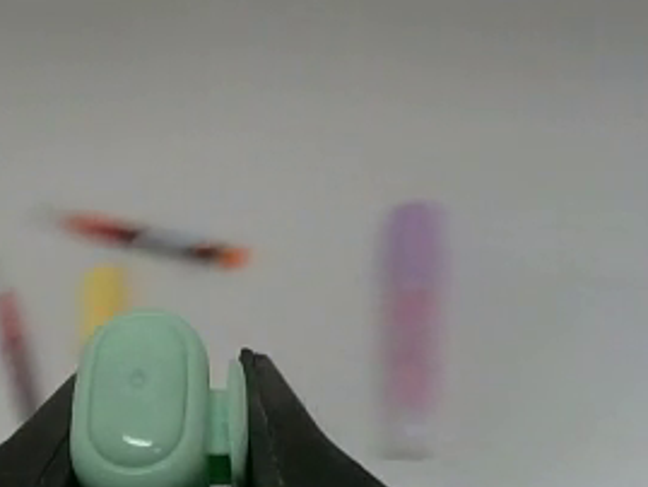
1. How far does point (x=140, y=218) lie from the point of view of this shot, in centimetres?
51.8 centimetres, roughly.
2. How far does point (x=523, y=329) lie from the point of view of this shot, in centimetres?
42.7 centimetres, roughly.
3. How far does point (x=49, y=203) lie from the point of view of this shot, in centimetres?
54.3 centimetres, roughly.
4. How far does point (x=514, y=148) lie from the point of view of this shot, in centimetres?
47.4 centimetres, roughly.
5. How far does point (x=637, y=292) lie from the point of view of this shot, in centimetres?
42.2 centimetres, roughly.
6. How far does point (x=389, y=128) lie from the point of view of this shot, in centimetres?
50.0 centimetres, roughly.
